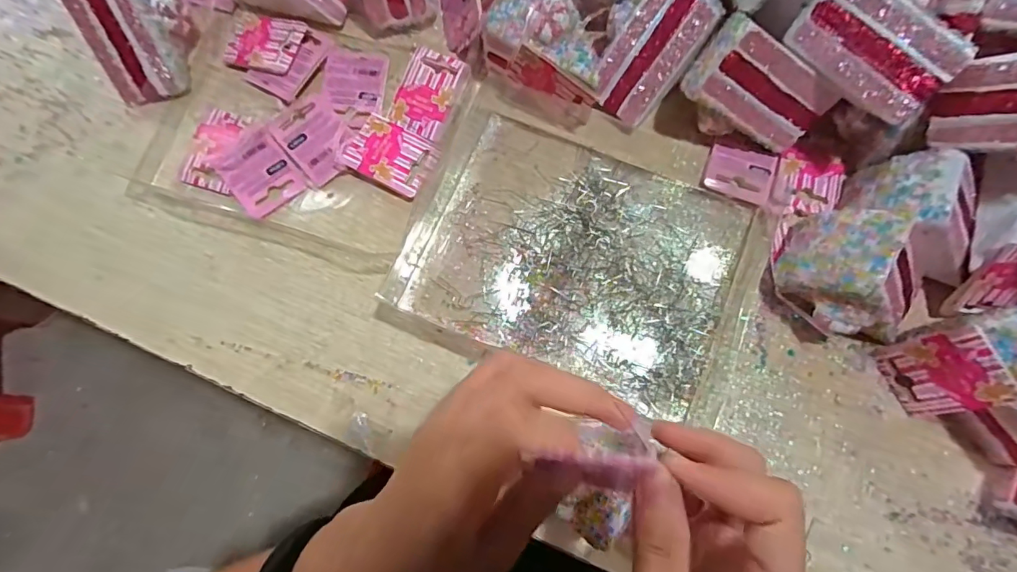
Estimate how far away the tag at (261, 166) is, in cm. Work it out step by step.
Opposite edges: (242, 133), (293, 198)
Physical size ≈ 5.8 cm
Size in the image = √((293 - 242)² + (198 - 133)²) = 83 px
Focal length ≈ 480 px
Distance = focal length × physical size / size in the image = 480 × 5.8 / 83 = 33.5 cm
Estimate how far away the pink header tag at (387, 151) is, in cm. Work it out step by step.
Opposite edges: (346, 140), (424, 180)
Physical size ≈ 6.3 cm
Size in the image = √((424 - 346)² + (180 - 140)²) = 88 px
Distance = focal length × physical size / size in the image = 480 × 6.3 / 88 = 34.4 cm
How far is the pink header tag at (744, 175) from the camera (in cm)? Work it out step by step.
Opposite edges: (705, 166), (773, 182)
Physical size ≈ 4.9 cm
Size in the image = √((773 - 705)² + (182 - 166)²) = 70 px
Distance = focal length × physical size / size in the image = 480 × 4.9 / 70 = 33.6 cm
